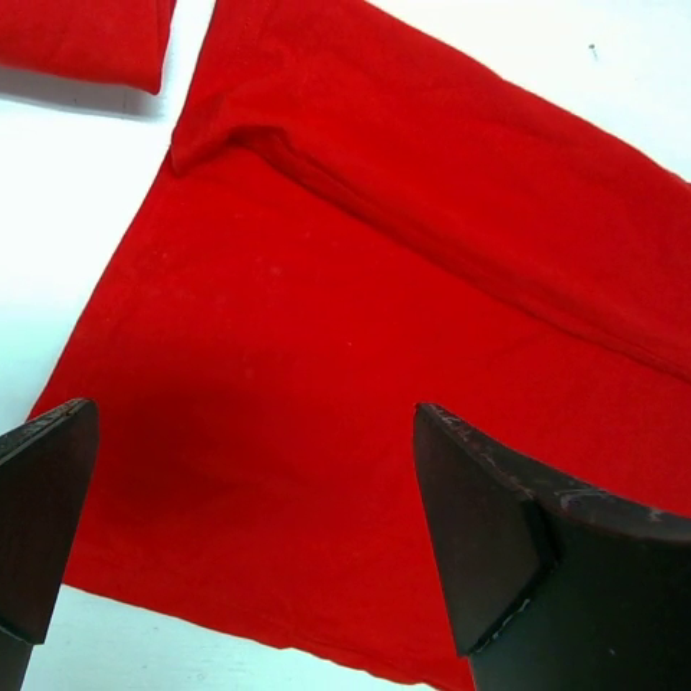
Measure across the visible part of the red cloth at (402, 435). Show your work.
True size: about 35.1 cm
Endpoints: (306, 650), (552, 105)
Apparent size = sqrt((552 - 306)^2 + (650 - 105)^2) = 598 px
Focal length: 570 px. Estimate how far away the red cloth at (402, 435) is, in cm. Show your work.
Distance from the camera = focal length * true size / apparent size = 570 * 35.1 / 598 = 33.5 cm
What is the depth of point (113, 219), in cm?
29.7
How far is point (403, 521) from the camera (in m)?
0.343
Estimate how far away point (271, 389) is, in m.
0.321
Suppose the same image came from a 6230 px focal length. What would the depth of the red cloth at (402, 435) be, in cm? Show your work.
Distance from the camera = focal length * true size / apparent size = 6230 * 35.1 / 598 = 365.7 cm
